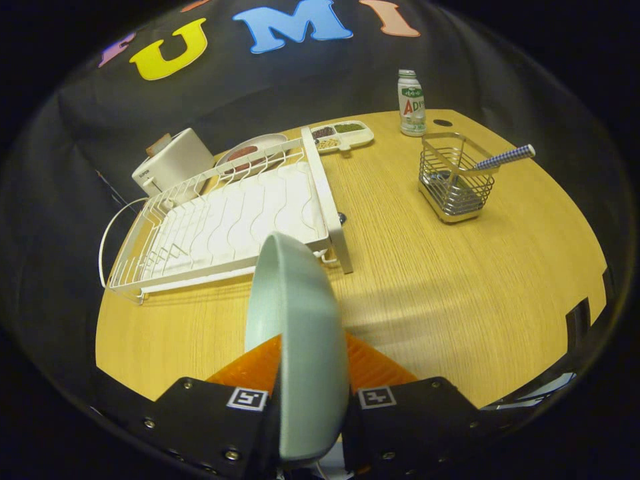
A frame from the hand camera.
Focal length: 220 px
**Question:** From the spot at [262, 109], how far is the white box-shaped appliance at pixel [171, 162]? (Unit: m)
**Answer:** Around 0.423 metres.

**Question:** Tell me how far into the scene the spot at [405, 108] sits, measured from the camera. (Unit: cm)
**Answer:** The depth is 36.7 centimetres.

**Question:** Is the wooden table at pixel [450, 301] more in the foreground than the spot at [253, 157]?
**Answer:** yep

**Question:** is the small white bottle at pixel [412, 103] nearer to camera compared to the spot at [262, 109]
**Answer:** yep

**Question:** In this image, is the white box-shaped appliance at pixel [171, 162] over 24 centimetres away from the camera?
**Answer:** yep

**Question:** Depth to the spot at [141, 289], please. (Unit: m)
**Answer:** About 0.299 metres.

